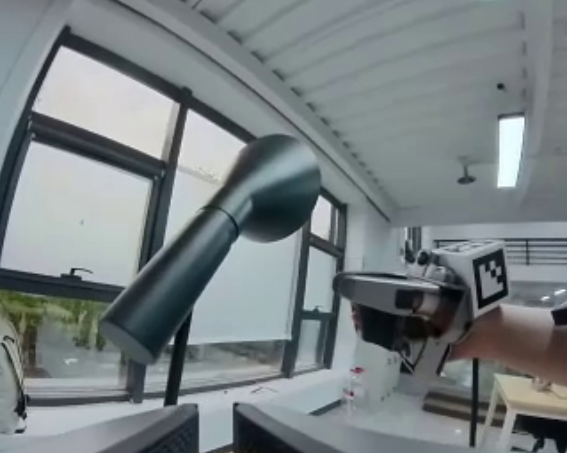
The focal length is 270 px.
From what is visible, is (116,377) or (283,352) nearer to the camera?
(116,377)

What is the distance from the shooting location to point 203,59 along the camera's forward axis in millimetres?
1666

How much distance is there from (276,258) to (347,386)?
1.81 metres

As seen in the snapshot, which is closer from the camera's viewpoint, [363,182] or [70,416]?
[70,416]

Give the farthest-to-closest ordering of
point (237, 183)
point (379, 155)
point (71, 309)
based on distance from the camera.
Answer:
point (379, 155), point (71, 309), point (237, 183)

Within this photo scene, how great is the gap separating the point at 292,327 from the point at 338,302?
1.04 metres

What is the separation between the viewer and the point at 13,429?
0.53m

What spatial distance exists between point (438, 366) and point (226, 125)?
7.413ft

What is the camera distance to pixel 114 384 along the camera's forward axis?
122.3 cm

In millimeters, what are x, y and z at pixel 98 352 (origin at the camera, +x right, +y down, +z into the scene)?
(-1049, 719, 1188)

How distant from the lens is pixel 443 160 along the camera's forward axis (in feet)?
10.08

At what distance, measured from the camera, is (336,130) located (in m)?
2.83

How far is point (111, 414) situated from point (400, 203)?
4582 mm

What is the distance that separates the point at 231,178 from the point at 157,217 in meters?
1.42

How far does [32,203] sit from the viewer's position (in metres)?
0.98

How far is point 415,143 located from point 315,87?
126.9cm

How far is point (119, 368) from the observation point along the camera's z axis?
1.27 meters

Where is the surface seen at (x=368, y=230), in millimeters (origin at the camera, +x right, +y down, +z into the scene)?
(1186, 33, 3826)

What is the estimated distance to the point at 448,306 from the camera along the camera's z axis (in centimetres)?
26.5

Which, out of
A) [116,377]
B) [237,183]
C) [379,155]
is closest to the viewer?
[237,183]

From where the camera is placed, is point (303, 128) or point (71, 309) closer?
point (71, 309)

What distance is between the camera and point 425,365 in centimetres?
27.2

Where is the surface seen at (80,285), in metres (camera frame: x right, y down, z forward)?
(-1.047, 0.281, 1.114)
